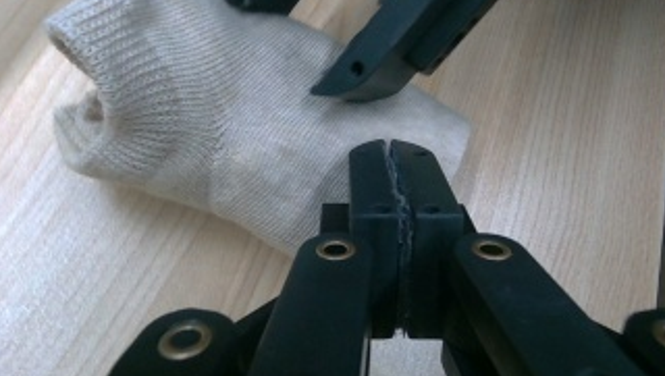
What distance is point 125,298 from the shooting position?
0.359 ft

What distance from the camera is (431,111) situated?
112mm

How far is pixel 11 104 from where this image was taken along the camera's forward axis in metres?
0.122

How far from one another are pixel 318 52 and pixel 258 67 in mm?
17

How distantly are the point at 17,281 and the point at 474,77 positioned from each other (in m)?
0.137

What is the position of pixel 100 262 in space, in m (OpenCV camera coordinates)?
(-0.056, 0.018, 0.111)

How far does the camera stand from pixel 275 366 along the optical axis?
0.048m

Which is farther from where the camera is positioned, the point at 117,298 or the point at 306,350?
the point at 117,298

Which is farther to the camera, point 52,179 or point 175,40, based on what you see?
point 52,179

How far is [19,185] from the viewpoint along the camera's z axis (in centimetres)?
11.5

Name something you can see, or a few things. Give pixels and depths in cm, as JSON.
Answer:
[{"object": "beige sock", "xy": [196, 115], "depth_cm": 9.8}]

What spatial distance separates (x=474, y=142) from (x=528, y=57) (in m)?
0.041

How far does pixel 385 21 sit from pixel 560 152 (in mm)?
80

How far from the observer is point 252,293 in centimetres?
11.3

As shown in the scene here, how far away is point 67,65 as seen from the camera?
0.127 metres

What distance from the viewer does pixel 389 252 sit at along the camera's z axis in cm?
7.5

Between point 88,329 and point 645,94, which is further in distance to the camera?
point 645,94

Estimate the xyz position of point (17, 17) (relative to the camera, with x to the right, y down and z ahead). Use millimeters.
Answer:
(-88, -48, 130)
